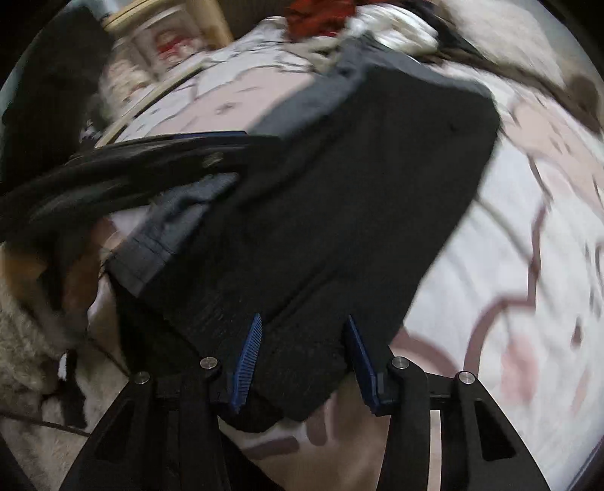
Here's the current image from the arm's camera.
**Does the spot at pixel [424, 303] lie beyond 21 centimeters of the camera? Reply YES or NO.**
NO

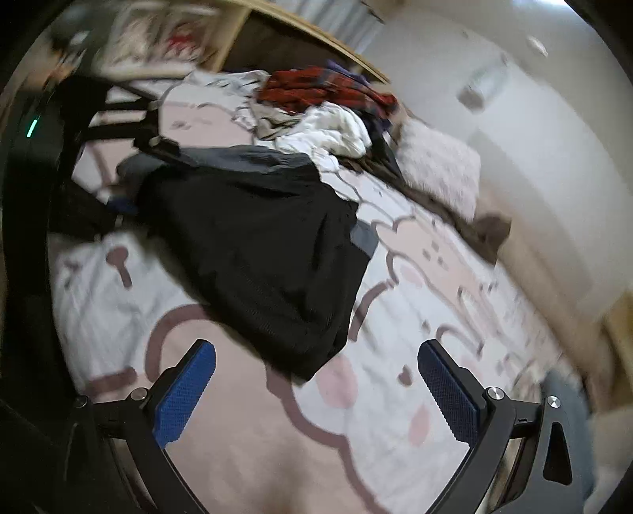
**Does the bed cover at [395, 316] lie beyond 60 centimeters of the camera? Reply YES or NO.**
NO

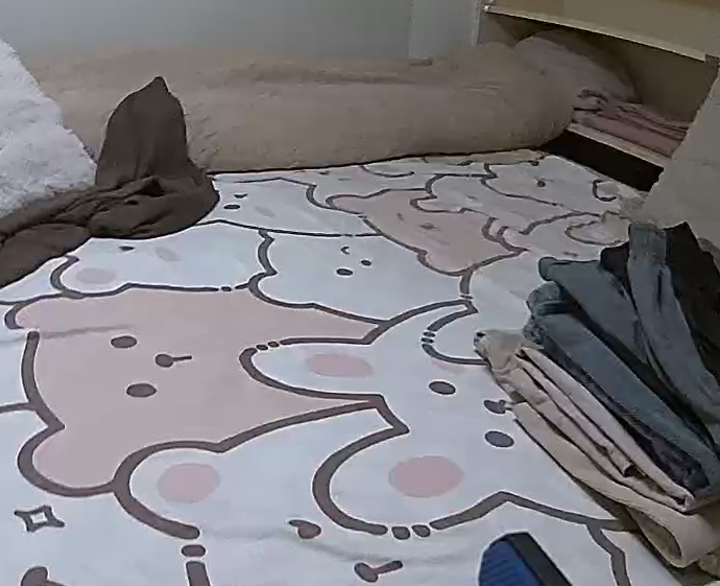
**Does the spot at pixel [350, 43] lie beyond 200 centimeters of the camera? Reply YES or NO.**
NO

